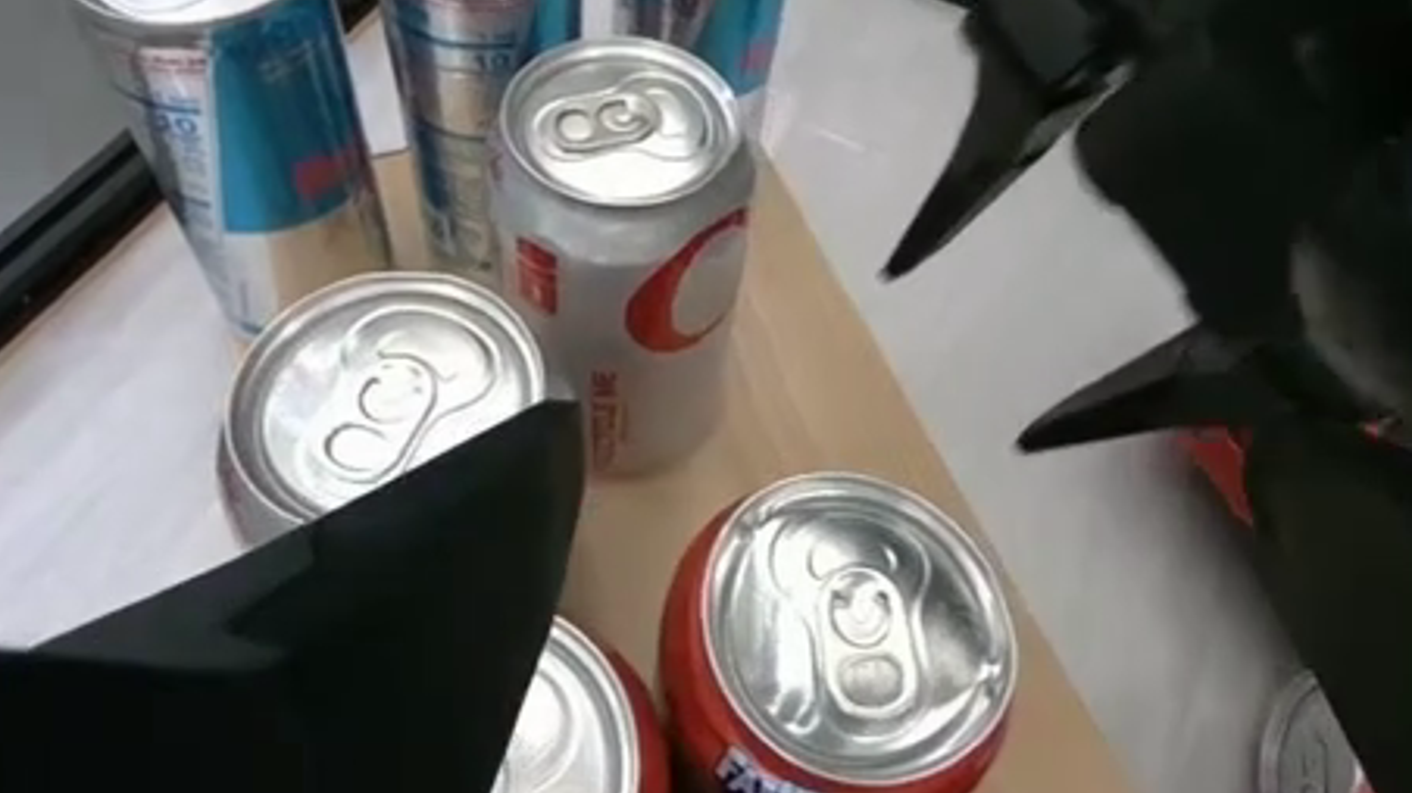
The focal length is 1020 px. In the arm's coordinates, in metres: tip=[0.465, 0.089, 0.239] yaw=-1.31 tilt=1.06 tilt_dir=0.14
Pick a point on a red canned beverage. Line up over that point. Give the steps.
Red canned beverage: at (841, 644)
Where the gripper would land: (788, 666)
Error right in the image ≈ 0.009 m
Error up in the image ≈ 0.004 m
Image right, in the arm's axes = (cos(yaw), sin(yaw)) = (cos(-1.31), sin(-1.31)) = (0.258, -0.966)
Image up, in the arm's axes = (-sin(yaw), cos(yaw)) = (0.966, 0.258)
Move = error right · image right + error up · image up = 0.009 · (0.258, -0.966) + 0.004 · (0.966, 0.258) = (0.006, -0.008) m
Goal = tip + move = (0.465, 0.089) + (0.006, -0.008) = (0.471, 0.081) m
Length of the move = √(0.006² + (-0.008)²) = 0.010 m
Lined up before the move (within 0.02 m)? 0.010 < 0.02, so yes
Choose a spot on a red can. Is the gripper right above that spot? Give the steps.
Red can: at (585, 757)
Where the gripper would land: (788, 666)
Error right in the image ≈ -0.030 m
Error up in the image ≈ -0.016 m
Image right, in the arm's axes = (cos(yaw), sin(yaw)) = (cos(-1.31), sin(-1.31)) = (0.258, -0.966)
Image up, in the arm's axes = (-sin(yaw), cos(yaw)) = (0.966, 0.258)
Move = error right · image right + error up · image up = -0.030 · (0.258, -0.966) + (-0.016) · (0.966, 0.258) = (-0.023, 0.025) m
Goal = tip + move = (0.465, 0.089) + (-0.023, 0.025) = (0.442, 0.114) m
Length of the move = √((-0.023)² + 0.025²) = 0.034 m
Lined up (within 0.02 m)? 0.034 ≥ 0.02, so no
